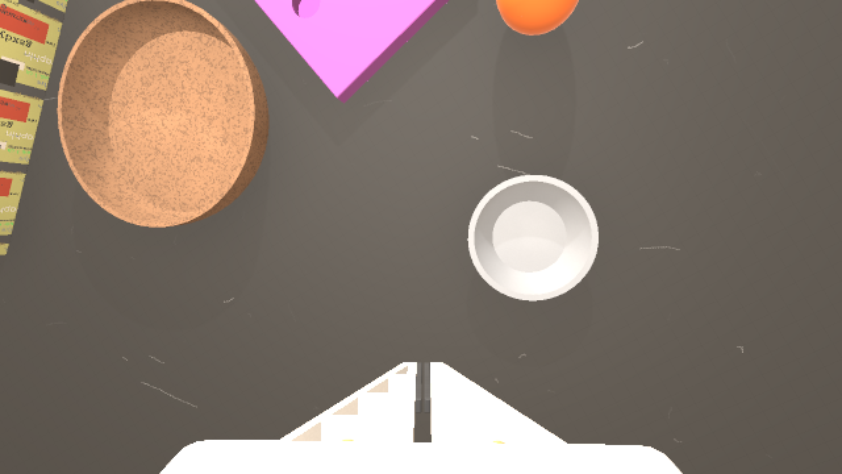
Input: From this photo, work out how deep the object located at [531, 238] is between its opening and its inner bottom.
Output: 12mm.
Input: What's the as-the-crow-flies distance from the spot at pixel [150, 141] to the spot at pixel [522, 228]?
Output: 255mm.
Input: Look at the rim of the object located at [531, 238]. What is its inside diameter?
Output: 62mm.
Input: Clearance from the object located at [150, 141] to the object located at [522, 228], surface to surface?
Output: 134mm.
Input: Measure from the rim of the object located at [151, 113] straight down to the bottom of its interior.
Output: 25mm.
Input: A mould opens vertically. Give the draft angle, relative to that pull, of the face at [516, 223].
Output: 90 deg.
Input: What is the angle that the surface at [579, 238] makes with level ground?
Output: 49 deg.
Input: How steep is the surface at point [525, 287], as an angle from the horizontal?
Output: 50 deg.
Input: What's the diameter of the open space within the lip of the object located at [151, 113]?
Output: 132mm.
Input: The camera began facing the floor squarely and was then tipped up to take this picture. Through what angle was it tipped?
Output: 10 deg.
